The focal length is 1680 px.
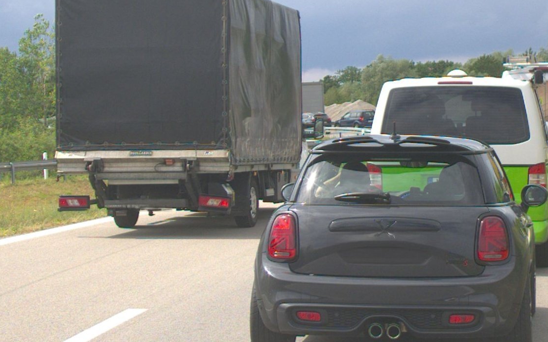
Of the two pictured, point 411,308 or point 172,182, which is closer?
point 411,308

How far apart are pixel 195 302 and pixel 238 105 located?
7.21m

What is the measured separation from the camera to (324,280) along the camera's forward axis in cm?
994

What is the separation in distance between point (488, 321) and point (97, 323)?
12.7ft

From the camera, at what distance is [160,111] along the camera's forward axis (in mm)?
21059

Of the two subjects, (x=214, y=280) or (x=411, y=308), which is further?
(x=214, y=280)

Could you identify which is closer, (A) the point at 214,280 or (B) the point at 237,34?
(A) the point at 214,280

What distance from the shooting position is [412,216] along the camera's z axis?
9911 mm

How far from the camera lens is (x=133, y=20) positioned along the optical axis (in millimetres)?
21261

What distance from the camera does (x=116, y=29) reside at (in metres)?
21.3

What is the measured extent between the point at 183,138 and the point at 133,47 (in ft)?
4.35

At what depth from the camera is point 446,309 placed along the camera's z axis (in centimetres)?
981

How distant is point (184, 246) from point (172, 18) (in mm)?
2999

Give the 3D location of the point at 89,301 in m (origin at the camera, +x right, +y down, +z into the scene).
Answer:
(-1.56, 1.10, 14.17)

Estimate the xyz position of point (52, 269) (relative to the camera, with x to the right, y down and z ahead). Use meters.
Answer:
(-2.28, 1.01, 17.30)

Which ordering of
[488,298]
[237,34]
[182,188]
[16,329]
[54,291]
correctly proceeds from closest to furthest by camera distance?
1. [488,298]
2. [16,329]
3. [54,291]
4. [237,34]
5. [182,188]

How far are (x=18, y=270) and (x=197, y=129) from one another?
4450 mm

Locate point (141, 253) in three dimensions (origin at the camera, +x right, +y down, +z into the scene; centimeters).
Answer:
(-152, 94, 1927)

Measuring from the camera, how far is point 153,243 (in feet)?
68.2

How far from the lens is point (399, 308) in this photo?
9.82 metres

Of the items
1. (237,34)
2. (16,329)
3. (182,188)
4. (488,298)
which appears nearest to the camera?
(488,298)

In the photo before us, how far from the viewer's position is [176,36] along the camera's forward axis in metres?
21.1

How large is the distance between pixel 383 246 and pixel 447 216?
1.38 feet
